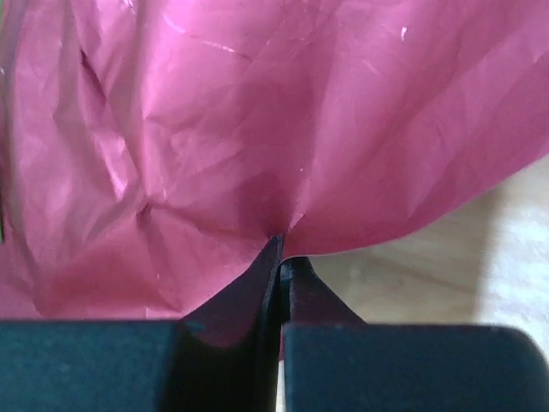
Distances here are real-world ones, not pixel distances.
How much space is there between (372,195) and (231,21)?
71 millimetres

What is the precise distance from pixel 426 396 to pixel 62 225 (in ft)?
0.604

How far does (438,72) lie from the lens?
0.120 m

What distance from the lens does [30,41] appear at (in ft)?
0.615

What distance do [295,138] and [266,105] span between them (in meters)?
0.015

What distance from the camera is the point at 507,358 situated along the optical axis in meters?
0.031

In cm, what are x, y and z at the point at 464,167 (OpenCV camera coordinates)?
(5.5, -1.1, 12.2)

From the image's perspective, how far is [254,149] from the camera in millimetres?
144

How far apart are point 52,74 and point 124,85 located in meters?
0.037

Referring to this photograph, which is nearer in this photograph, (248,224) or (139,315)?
(248,224)

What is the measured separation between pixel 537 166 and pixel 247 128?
0.089 metres

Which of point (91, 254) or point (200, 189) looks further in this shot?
point (91, 254)

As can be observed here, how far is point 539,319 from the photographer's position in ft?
0.393

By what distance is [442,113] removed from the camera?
0.397 feet

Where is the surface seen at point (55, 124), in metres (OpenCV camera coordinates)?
(-0.090, -0.034, 0.185)

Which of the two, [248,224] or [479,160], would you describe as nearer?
[479,160]

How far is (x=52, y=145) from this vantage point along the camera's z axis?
187mm

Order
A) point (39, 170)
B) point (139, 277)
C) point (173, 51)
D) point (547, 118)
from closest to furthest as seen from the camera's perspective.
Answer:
point (547, 118), point (173, 51), point (139, 277), point (39, 170)

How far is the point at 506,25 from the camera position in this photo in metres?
0.111

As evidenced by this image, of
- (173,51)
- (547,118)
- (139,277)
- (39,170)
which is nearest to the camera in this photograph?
(547,118)

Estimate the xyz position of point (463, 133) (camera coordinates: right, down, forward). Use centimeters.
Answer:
(5.4, -2.1, 11.9)

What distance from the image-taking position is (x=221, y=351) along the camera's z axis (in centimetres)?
4.5

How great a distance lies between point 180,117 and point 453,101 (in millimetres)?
87
